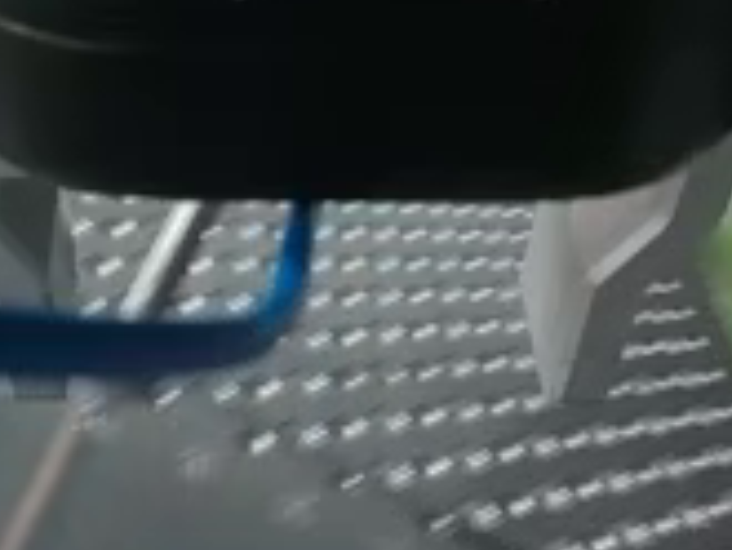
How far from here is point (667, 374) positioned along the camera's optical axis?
39.8 cm

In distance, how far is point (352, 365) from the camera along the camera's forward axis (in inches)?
11.89

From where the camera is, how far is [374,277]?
0.353m

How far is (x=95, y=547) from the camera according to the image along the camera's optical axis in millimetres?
207

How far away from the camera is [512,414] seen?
32.3cm

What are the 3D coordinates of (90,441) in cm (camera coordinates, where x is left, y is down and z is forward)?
(4.7, 2.9, 22.9)

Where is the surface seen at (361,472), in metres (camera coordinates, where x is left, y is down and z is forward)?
(0.001, 0.039, 0.267)

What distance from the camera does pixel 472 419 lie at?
314mm

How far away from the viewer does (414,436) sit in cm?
29.0

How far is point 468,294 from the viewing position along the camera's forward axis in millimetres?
373

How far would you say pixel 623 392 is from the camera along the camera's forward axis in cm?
37.0

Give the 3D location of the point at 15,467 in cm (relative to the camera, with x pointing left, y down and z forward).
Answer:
(5.6, 3.1, 21.3)
